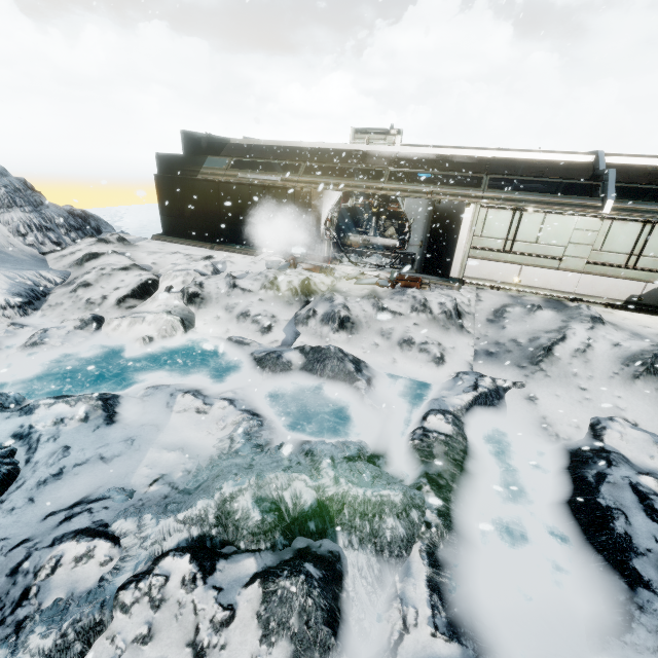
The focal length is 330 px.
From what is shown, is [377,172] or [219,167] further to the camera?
[377,172]

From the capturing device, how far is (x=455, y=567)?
4375 mm

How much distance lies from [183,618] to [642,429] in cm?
879

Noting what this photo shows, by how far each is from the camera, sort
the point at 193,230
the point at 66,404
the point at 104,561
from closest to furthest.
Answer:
the point at 104,561 → the point at 66,404 → the point at 193,230

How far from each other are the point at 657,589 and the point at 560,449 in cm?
249

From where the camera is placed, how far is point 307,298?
10.9m

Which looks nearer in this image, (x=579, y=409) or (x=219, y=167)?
(x=579, y=409)

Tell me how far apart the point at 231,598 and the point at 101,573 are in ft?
5.23

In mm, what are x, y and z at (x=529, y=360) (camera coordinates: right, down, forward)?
(5183, 809, 8484)

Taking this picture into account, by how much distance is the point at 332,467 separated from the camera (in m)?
5.16

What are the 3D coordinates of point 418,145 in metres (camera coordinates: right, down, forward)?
(4.56, -9.31, 16.69)

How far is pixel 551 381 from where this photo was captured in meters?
7.95

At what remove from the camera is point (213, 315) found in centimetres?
1020

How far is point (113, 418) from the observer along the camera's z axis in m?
6.27

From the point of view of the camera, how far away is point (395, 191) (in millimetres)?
12438

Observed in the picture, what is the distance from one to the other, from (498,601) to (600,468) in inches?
122

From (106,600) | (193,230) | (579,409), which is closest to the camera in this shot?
(106,600)

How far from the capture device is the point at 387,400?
7504mm

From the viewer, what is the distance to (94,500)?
471 centimetres

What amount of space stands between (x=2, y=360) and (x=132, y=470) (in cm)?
557

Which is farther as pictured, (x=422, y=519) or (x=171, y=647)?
(x=422, y=519)

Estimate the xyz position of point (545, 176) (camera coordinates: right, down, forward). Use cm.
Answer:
(794, -560, 1207)

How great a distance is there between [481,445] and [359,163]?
1221 cm
